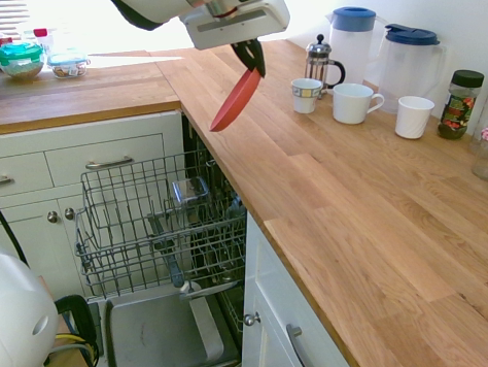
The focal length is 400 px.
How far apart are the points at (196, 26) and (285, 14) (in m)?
0.172
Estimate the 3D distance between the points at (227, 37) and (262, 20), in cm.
8.2
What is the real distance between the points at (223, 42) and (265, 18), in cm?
10.3
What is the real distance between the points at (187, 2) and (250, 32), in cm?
17.7
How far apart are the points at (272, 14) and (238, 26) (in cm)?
7.1
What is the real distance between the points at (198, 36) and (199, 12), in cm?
5.1
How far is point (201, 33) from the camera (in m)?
0.762
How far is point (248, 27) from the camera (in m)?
0.718
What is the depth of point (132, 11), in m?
0.585
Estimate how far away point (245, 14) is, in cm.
70.2
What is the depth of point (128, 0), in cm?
56.6
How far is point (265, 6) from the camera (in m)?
0.670
